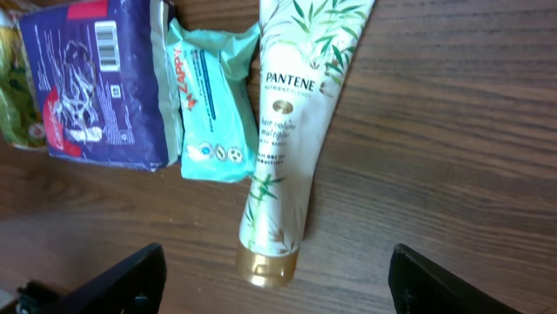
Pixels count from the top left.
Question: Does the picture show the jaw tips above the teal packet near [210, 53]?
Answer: No

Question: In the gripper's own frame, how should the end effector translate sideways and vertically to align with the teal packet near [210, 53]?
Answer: Left: 4.6 centimeters and up: 5.4 centimeters

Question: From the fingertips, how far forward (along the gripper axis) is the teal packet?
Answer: 13.3 centimeters

